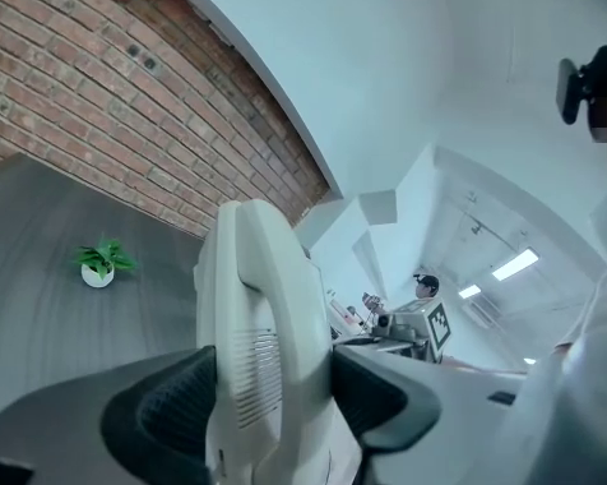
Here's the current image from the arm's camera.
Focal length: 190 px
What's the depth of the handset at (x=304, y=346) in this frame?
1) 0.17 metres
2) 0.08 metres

2)

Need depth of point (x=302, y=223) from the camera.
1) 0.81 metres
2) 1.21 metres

2)

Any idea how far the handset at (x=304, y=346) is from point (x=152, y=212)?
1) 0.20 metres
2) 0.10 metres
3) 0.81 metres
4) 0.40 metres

3)

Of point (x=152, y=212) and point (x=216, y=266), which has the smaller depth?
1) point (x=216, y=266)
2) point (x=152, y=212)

1)

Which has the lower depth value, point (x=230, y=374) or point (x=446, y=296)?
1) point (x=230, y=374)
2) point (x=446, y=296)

1)

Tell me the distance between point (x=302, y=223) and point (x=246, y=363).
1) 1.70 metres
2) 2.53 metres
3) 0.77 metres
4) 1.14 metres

4)

